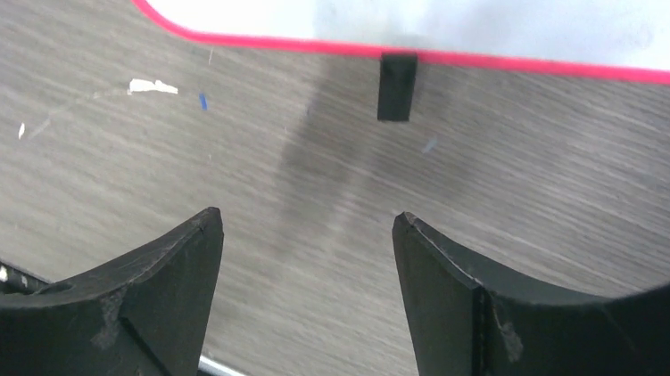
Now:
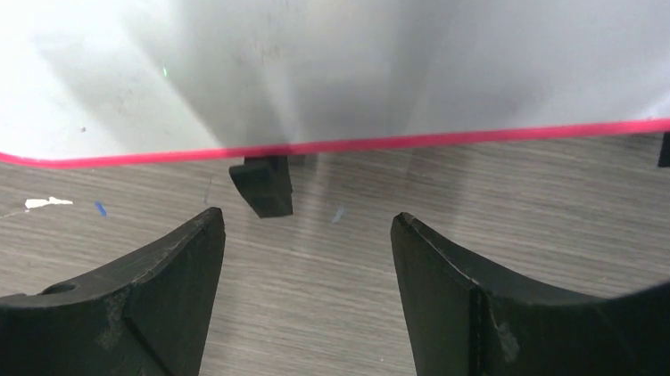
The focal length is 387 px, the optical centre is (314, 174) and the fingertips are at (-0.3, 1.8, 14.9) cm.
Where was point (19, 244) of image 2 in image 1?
[108, 125]
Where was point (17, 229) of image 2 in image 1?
[112, 109]
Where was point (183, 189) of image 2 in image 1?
[290, 95]
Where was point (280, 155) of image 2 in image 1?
[410, 61]
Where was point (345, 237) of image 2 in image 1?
[429, 169]
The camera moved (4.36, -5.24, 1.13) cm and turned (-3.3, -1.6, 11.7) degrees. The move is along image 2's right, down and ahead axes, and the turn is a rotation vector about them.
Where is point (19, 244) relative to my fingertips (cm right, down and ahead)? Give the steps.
In image 1: (108, 125)
Lens distortion: small
Corrected for the turn = (108, 125) rotated by (3.3, 1.6, -11.7) degrees = (113, 145)
Parallax in y = 145 - 244 = -99 px
Pixels from centre = 145 - 174 = -29 px
Depth = (focal length * move down - pixels from centre * move ahead) / parallax = (387 * (-5.24) - (-29) * 1.13) / (-99) = (-2027.88 - (-32.77)) / (-99) = -1995.11 / (-99) = 20.2 cm
Right of the camera ≈ -15.6 cm
Down from the camera ≈ 3.7 cm
From the fingertips = (right, down, depth) - fingertips = (-15.6, 3.7, 20.2) - (-0.3, 1.8, 14.9) = (-15.3, 1.9, 5.3) cm
Would the fingertips close on that exact spot? no
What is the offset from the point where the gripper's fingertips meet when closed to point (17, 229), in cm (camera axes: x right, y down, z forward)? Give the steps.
In image 1: (112, 109)
Lens distortion: small
Corrected for the turn = (112, 109) rotated by (3.3, 1.6, -11.7) degrees = (113, 128)
Parallax in y = 128 - 229 = -101 px
Pixels from centre = 128 - 174 = -46 px
Depth = (focal length * move down - pixels from centre * move ahead) / parallax = (387 * (-5.24) - (-46) * 1.13) / (-101) = (-2027.88 - (-51.98)) / (-101) = -1975.9 / (-101) = 19.6 cm
Right of the camera ≈ -15.3 cm
Down from the camera ≈ 2.8 cm
From the fingertips = (right, down, depth) - fingertips = (-15.3, 2.8, 19.6) - (-0.3, 1.8, 14.9) = (-15.0, 1.0, 4.7) cm
Would the fingertips close on that exact spot? no
